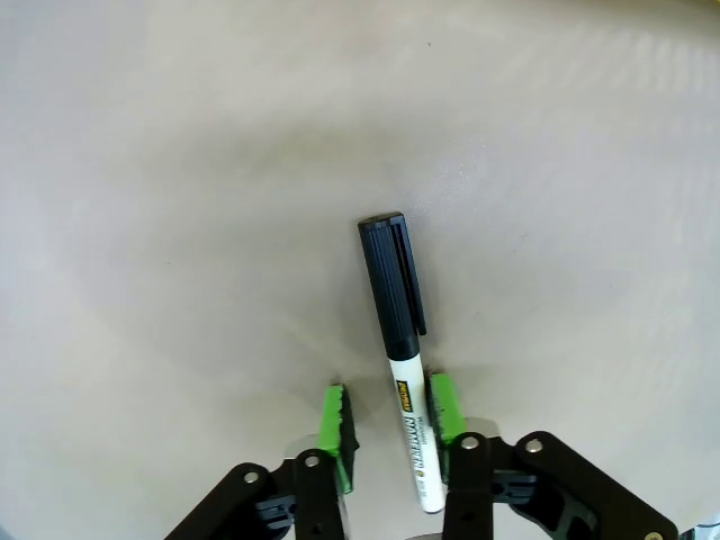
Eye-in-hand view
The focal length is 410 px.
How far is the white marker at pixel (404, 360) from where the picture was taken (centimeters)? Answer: 14.6 centimeters
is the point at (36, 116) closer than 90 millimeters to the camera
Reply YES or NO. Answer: NO
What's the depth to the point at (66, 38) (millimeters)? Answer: 114 millimeters
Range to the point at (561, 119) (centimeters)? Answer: 13.2 centimeters
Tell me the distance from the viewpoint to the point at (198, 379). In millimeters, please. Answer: 163 millimeters
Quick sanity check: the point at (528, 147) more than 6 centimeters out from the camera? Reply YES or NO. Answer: YES
